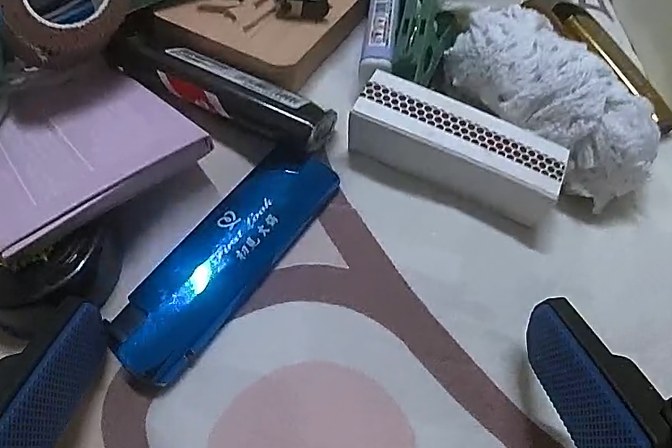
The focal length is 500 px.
> Is the white matchbox-like box seen at (456, 147) broader than 2in?
[A] No
[B] Yes
A
> For the black round tin seen at (23, 266) to reach the black tube, which vertical direction in the image does it need to move?
[A] down
[B] up
B
> which way does the black tube need to move to get to the lilac notebook? left or right?
[A] left
[B] right
A
